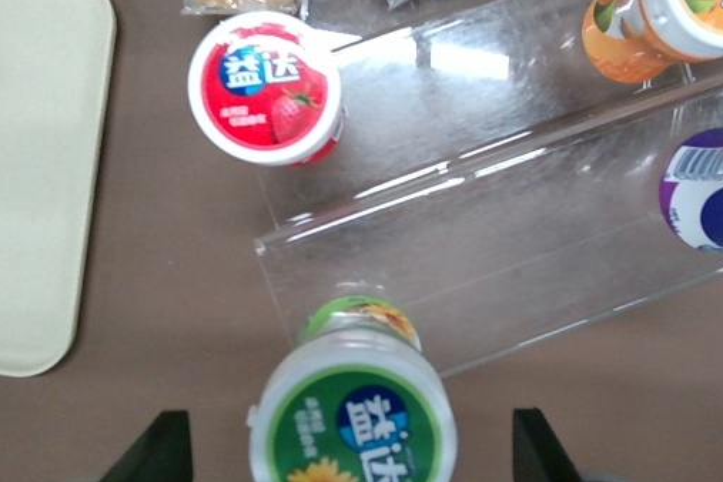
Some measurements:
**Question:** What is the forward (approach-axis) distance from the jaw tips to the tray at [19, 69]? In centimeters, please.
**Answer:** 21.9 cm

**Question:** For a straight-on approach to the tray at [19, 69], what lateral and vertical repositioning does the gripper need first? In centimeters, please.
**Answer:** left: 23.6 cm / up: 12.9 cm

